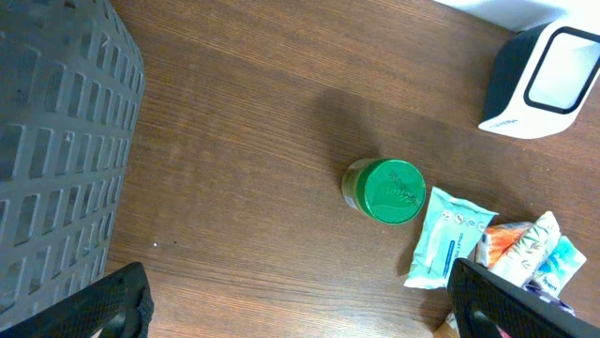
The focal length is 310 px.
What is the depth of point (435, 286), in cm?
38.7
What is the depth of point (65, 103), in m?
0.18
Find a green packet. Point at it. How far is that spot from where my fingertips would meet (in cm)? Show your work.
Where the fingertips would meet: at (297, 277), depth ~ 9.5 cm
Green packet: at (457, 220), depth ~ 37.6 cm
Forward = object depth - fingertip depth = 37.6 - 9.5 = 28.1 cm
Right of the fingertips ~ 19.4 cm
Down from the fingertips ~ 2.9 cm
Distance = sqrt(forward**2 + right**2 + down**2) = sqrt(28.1**2 + 19.4**2 + 2.9**2) = 34.3 cm
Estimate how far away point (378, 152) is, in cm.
39.0
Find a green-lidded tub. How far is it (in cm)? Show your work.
Location: (382, 181)
Opposite edges: (370, 216), (398, 160)
Apparent span = sqrt((398 - 370)**2 + (216 - 160)**2) = 63 px
Real span ~ 6.2 cm
Depth = focal length * real span / apparent span = 310 * 6.2 / 63 = 30.5 cm
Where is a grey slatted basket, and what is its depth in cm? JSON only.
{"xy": [71, 64], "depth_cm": 17.8}
